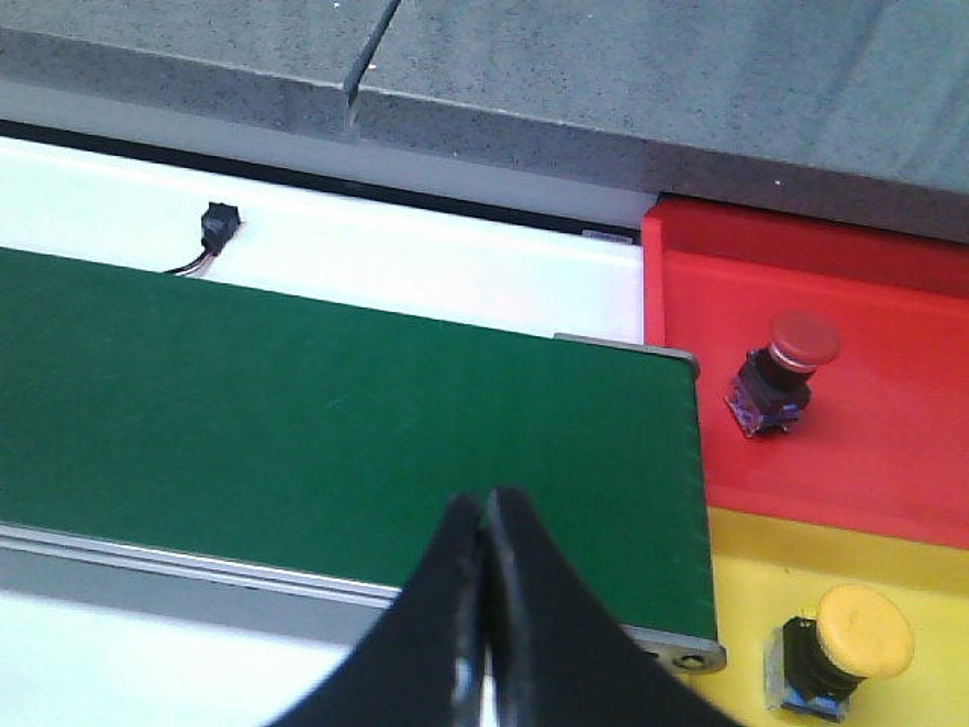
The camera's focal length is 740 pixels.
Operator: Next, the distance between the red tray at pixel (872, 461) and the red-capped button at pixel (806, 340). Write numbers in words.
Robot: Ten centimetres
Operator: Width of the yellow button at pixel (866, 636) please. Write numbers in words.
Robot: Four centimetres
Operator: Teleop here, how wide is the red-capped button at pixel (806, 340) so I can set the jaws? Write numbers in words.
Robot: Three centimetres
